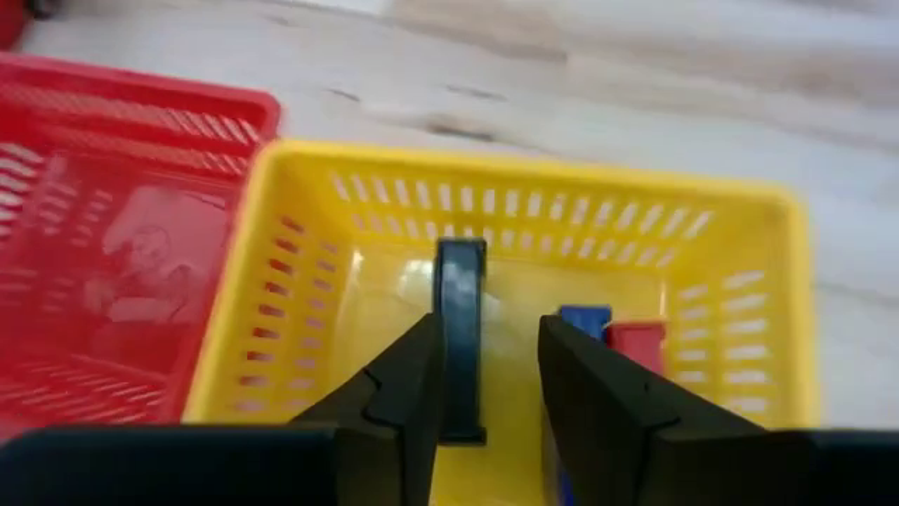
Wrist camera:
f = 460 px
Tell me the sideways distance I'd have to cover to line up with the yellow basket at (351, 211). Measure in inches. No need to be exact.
2 inches to the left.

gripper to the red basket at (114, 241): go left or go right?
Left.

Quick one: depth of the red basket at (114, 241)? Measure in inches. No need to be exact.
8 inches.

